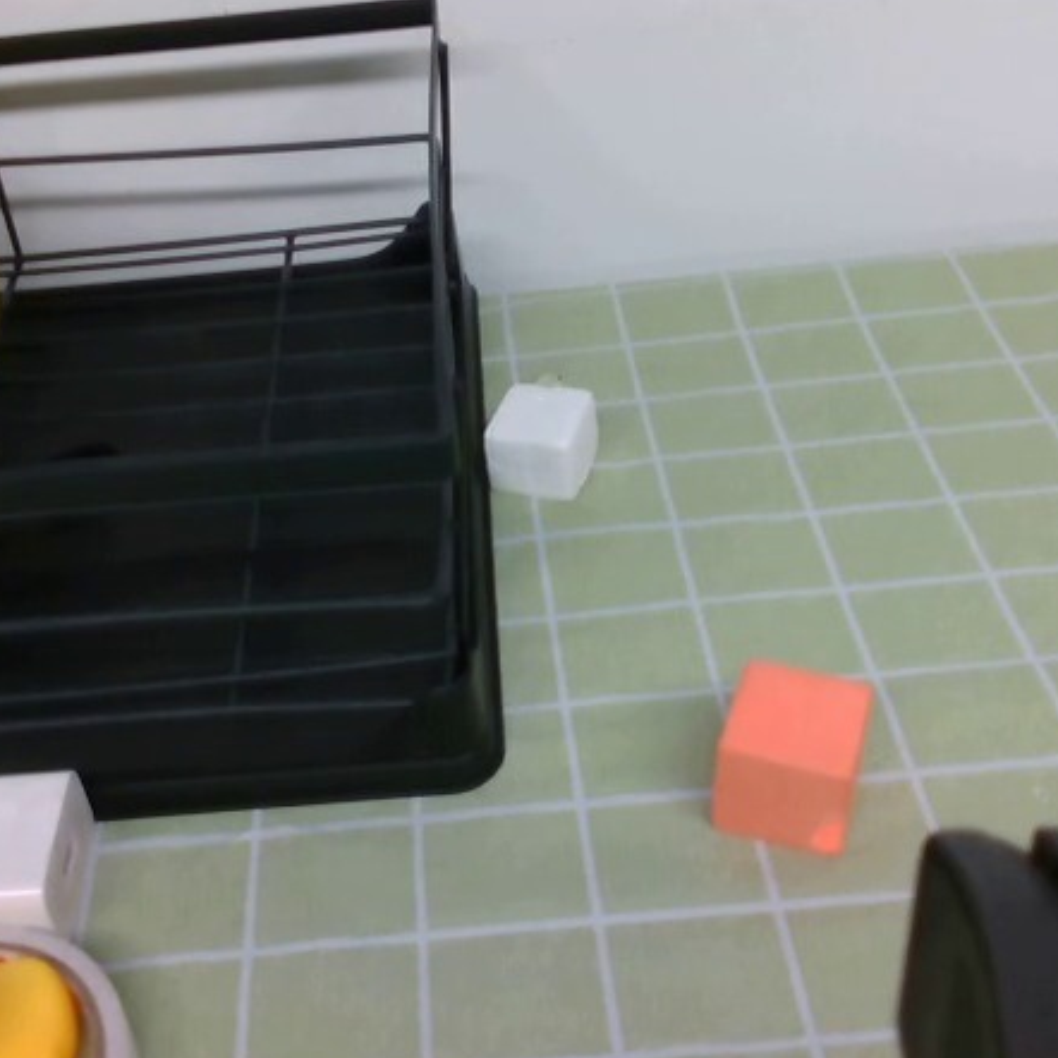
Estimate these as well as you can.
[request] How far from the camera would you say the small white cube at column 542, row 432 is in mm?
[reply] 574
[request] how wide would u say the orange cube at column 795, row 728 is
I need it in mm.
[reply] 39
